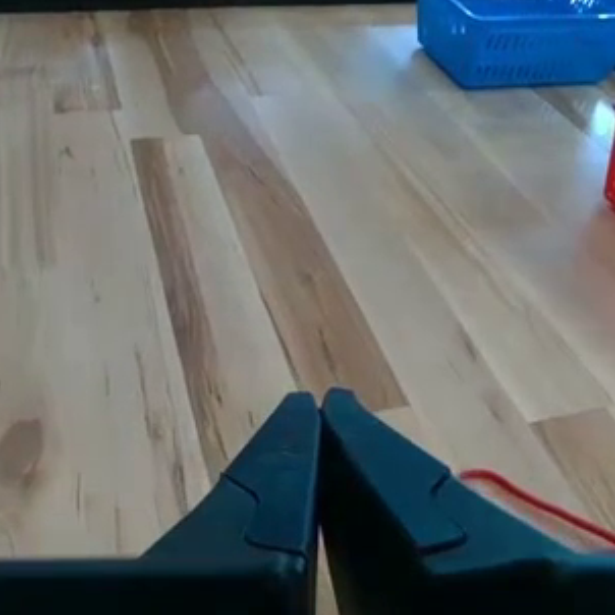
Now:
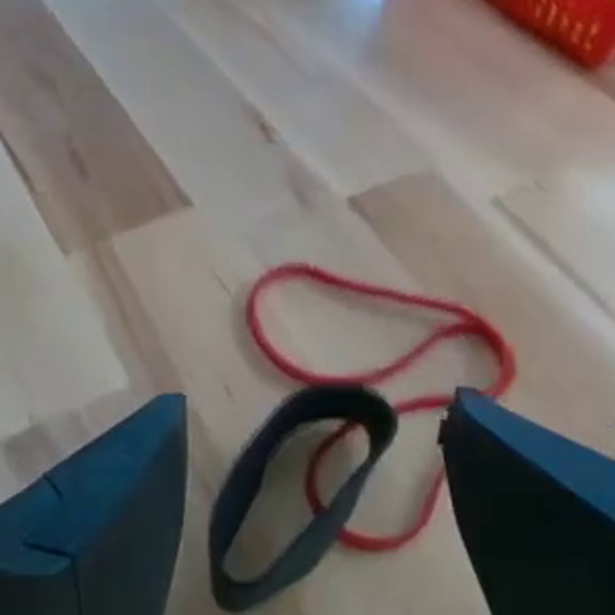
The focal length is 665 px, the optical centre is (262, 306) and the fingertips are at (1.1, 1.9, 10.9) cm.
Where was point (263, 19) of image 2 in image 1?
[477, 251]
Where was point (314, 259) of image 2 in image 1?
[501, 470]
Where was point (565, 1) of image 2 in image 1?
out of view
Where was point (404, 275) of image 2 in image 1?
[573, 499]
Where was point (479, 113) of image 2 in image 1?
out of view
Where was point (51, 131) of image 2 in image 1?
[309, 322]
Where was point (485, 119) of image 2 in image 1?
out of view
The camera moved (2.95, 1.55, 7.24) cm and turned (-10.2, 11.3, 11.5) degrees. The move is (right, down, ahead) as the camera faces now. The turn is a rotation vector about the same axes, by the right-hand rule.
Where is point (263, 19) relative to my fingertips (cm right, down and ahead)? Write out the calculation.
In image 1: (477, 251)
Lens distortion: small
Corrected for the turn = (477, 251) rotated by (10.2, -11.3, -11.5) degrees = (318, 105)
Disparity in y = 105 - 19 = 86 px
Pixels from centre = 105 - 306 = -201 px
Depth = (focal length · move down - pixels from centre · move ahead) / disparity = (665 · 1.55 - (-201) · 7.24) / 86 = (1030.75 - (-1455.24)) / 86 = 2485.99 / 86 = 28.9 cm
Right of the camera = (x - centre x) · depth / focal length = (263 - 262) · 28.9 / 665 = 0.0 cm
Down from the camera = (y - centre y) · depth / focal length = (19 - 306) · 28.9 / 665 = -12.5 cm
From the fingertips = (right, down, depth) - fingertips = (0.0, -12.5, 28.9) - (1.1, 1.9, 10.9) = (-1.1, -14.4, 18.0) cm
Between the fingers? no
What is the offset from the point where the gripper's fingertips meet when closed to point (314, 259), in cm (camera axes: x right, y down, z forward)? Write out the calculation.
In image 1: (501, 470)
Lens distortion: small
Corrected for the turn = (501, 470) rotated by (10.2, -11.3, -11.5) degrees = (372, 309)
Disparity in x = 372 - 314 = 58 px
Pixels from centre = 372 - 262 = 110 px
Depth = (focal length · move right - pixels from centre · move ahead) / disparity = (665 · 2.95 - 110 · 7.24) / 58 = (1961.75 - 796.4) / 58 = 1165.35 / 58 = 20.1 cm
Right of the camera = (x - centre x) · depth / focal length = (314 - 262) · 20.1 / 665 = 1.6 cm
Down from the camera = (y - centre y) · depth / focal length = (259 - 306) · 20.1 / 665 = -1.4 cm
From the fingertips = (right, down, depth) - fingertips = (1.6, -1.4, 20.1) - (1.1, 1.9, 10.9) = (0.5, -3.3, 9.2) cm
Between the fingers? no
